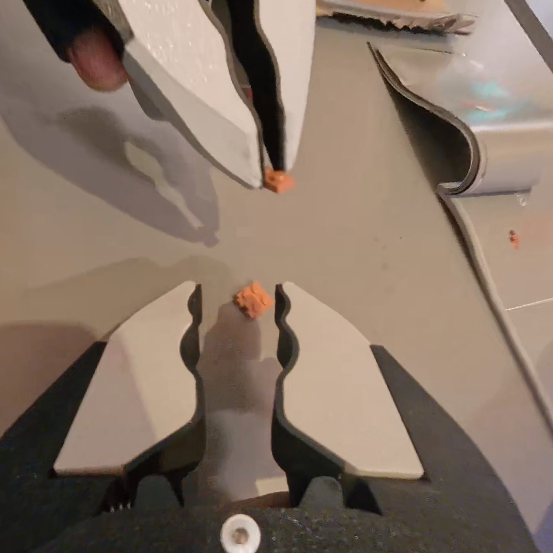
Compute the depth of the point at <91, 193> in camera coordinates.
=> 6.6 in.
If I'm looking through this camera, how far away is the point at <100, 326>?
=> 5.6 in.
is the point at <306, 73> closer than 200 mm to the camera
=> Yes.
